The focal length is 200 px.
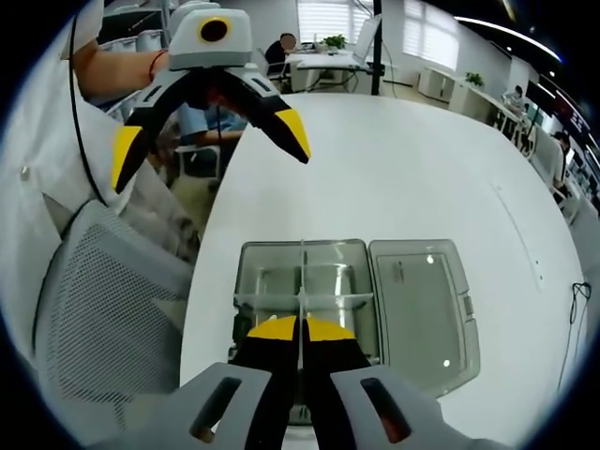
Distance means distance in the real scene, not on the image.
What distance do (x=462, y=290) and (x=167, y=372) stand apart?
0.352 meters

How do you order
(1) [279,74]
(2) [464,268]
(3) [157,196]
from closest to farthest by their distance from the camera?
(2) [464,268]
(3) [157,196]
(1) [279,74]

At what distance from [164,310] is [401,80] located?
5337 millimetres

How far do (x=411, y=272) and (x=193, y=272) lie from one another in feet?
0.832

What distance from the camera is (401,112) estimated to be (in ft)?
1.566

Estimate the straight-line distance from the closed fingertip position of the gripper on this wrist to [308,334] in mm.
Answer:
37

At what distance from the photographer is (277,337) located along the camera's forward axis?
82mm

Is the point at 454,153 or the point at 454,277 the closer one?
the point at 454,277

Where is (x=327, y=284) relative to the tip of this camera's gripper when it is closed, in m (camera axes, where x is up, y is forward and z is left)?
(0.004, 0.075, -0.024)

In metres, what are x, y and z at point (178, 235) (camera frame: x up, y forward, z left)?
(-0.010, 0.291, 0.206)

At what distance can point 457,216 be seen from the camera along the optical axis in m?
0.242

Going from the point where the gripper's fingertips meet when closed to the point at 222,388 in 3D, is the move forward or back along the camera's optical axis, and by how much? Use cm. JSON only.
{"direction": "back", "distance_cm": 8.0}

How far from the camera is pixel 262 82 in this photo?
145mm

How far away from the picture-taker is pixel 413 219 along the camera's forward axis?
0.244 m

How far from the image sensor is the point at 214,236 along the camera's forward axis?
9.79 inches

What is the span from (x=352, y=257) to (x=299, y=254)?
0.170 feet

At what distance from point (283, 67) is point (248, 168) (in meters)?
3.277

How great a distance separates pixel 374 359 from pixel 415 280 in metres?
0.089

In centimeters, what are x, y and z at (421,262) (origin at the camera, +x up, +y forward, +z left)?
(-3.4, 18.0, -12.8)

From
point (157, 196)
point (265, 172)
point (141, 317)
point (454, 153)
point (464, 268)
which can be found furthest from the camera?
point (454, 153)

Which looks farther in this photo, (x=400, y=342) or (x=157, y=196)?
(x=157, y=196)

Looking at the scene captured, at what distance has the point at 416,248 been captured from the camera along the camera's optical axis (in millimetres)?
185

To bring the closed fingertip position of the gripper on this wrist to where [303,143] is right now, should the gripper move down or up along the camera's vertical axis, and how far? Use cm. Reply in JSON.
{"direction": "up", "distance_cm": 12.6}

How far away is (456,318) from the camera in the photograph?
0.142 meters

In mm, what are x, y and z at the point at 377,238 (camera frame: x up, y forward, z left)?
(-11, 231, -94)

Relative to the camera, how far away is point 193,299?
19.8cm

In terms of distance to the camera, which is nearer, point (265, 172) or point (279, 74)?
point (265, 172)
